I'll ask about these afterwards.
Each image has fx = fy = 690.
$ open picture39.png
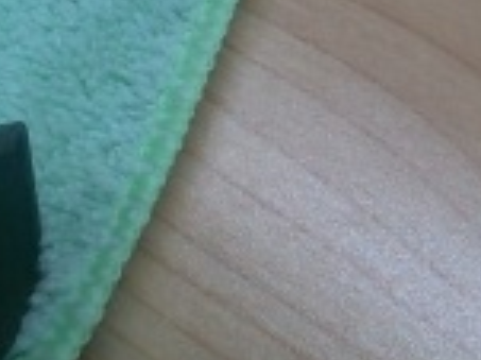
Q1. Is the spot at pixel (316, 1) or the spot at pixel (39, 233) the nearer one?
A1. The spot at pixel (39, 233) is closer to the camera.

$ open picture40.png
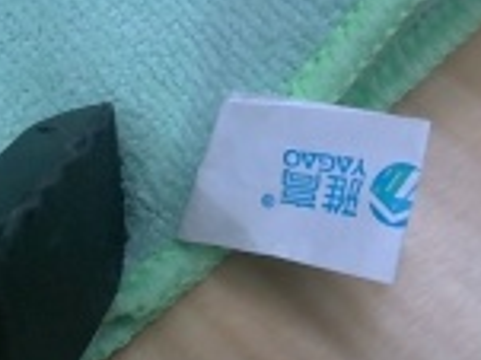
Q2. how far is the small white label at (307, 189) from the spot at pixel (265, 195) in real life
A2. About 0.5 cm.

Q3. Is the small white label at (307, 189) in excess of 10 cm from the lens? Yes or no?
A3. no

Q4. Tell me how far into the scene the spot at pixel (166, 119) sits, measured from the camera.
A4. Maybe 9.4 cm.

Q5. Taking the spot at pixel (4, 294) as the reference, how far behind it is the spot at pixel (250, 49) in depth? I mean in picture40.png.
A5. Looks like 3.0 cm.

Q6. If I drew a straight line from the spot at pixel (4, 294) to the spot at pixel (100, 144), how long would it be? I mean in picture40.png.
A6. Somewhere around 2.5 cm.

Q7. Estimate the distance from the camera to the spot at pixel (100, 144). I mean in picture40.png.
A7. It's roughly 8.5 cm from the lens.

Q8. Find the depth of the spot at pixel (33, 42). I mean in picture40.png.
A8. 10.2 cm or so.

